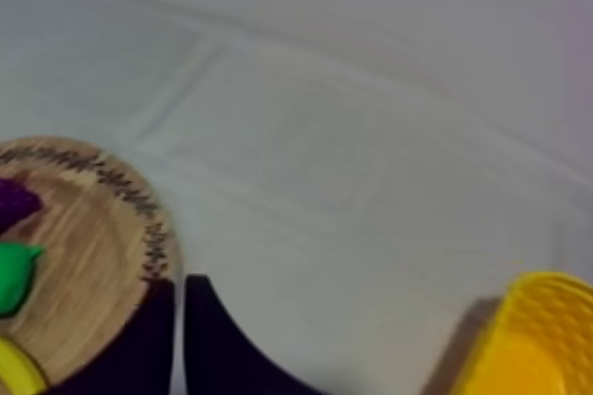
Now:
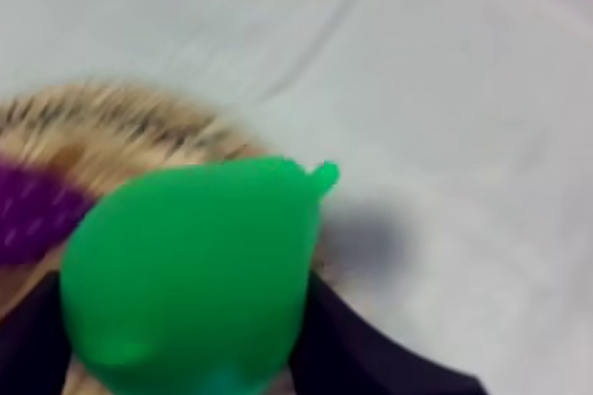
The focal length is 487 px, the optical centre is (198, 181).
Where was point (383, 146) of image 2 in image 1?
[220, 147]
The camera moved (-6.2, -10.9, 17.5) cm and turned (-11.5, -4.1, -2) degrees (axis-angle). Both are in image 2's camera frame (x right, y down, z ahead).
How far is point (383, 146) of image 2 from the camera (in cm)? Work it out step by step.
Match in image 1: (220, 147)
Lens distortion: too large to triangulate
Estimated depth ≈ 30.8 cm
